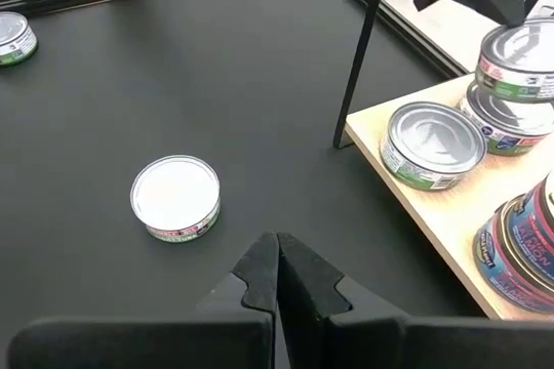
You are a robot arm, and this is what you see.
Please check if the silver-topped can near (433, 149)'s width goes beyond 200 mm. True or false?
false
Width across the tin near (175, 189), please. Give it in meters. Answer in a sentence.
A grasp on the tin near (175, 189) requires a jaw opening of about 0.084 m.
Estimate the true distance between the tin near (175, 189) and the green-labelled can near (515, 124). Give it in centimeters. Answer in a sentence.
Measured in 3D, the distance from the tin near (175, 189) to the green-labelled can near (515, 124) is 33.0 cm.
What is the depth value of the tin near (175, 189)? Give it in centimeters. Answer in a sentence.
The tin near (175, 189) appears at a camera distance of 32.9 cm.
